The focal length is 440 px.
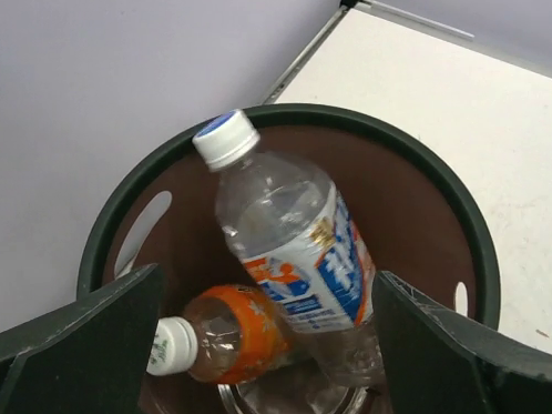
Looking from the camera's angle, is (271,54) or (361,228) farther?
(271,54)

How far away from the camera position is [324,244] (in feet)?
0.684

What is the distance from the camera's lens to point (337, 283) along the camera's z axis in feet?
0.711

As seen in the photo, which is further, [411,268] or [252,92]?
[252,92]

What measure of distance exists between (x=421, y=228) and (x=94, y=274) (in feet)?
0.575

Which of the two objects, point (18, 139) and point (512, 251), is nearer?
point (18, 139)

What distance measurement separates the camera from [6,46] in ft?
0.985

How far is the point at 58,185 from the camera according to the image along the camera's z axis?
393 millimetres

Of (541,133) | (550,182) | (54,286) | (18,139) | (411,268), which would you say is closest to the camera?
(411,268)

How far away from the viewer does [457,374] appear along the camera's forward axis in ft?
0.249

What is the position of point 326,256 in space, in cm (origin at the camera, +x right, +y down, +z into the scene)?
(2.4, 2.4, 21.0)

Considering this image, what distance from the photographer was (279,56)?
0.637m

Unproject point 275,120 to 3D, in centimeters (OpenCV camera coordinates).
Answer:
(0.0, -4.8, 24.7)

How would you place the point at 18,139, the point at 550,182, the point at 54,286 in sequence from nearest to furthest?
1. the point at 18,139
2. the point at 54,286
3. the point at 550,182

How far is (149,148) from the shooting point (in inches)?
18.90

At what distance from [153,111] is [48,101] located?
0.409ft

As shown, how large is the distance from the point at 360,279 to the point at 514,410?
0.558 feet

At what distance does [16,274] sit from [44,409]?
1.227ft

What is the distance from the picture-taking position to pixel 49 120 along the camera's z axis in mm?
356

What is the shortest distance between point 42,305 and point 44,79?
0.767 ft

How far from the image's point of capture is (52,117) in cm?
35.6

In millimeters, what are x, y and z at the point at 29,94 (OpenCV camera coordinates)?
(-185, -84, 330)

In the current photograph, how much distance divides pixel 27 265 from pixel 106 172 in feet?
0.376
